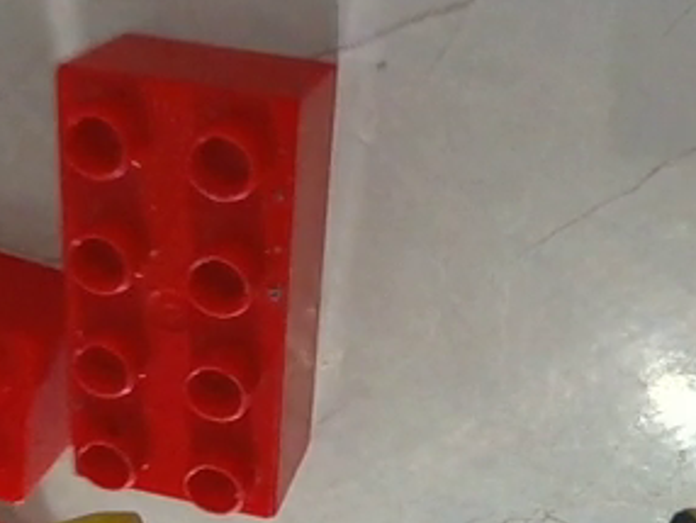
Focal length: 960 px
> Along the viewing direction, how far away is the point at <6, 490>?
roughly 15.1cm
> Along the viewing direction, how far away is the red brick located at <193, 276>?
roughly 12.3cm
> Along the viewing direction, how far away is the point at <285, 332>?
roughly 12.8cm
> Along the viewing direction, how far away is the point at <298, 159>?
roughly 11.7cm
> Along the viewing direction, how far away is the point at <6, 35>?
roughly 13.9cm
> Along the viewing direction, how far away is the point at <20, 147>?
roughly 14.7cm
